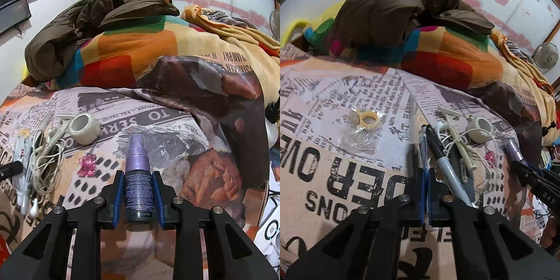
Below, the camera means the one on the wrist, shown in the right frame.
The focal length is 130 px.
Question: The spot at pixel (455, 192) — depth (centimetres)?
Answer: 12.3 cm

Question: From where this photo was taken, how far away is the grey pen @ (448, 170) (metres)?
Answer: 0.133 m

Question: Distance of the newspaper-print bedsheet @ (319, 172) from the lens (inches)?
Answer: 4.3 in

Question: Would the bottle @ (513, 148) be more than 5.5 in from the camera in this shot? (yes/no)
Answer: yes

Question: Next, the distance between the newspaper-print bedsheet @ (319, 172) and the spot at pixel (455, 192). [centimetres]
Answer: 14.7 cm

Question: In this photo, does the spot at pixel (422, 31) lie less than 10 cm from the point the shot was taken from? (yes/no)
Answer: no

